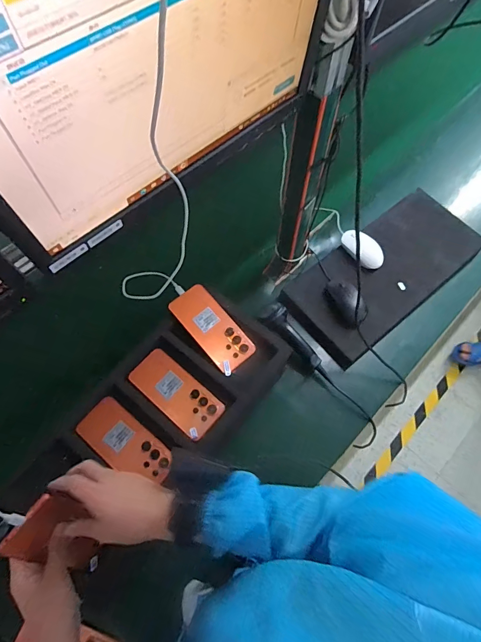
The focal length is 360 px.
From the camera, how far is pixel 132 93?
27.4cm

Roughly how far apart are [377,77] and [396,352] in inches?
30.03

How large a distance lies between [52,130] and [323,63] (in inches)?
14.31

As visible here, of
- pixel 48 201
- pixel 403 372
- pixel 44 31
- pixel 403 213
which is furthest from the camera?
pixel 403 213

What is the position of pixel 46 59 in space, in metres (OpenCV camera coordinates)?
(-0.116, -0.156, 0.215)

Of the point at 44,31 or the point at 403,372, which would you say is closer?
the point at 44,31

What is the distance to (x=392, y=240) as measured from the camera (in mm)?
832

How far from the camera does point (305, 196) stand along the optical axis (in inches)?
25.09

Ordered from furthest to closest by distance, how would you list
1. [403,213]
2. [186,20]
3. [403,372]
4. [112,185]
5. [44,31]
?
[403,213] > [403,372] > [112,185] > [186,20] > [44,31]

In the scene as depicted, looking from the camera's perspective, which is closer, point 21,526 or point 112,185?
point 112,185

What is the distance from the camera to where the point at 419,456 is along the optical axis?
1341 millimetres

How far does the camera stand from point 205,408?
615mm

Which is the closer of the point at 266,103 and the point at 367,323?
the point at 266,103

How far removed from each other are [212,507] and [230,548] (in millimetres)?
43

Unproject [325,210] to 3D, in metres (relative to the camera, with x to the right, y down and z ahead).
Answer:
(0.215, -0.282, 0.918)

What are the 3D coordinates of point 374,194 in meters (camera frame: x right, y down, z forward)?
(0.351, -0.332, 0.946)

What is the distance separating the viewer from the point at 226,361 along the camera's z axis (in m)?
0.645

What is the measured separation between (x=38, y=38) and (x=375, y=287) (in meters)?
0.745

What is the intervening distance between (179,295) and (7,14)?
49.4 centimetres

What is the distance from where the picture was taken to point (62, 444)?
23.38 inches

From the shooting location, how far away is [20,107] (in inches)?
8.79

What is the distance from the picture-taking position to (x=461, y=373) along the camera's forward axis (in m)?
1.437

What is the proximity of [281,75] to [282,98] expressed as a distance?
33 mm
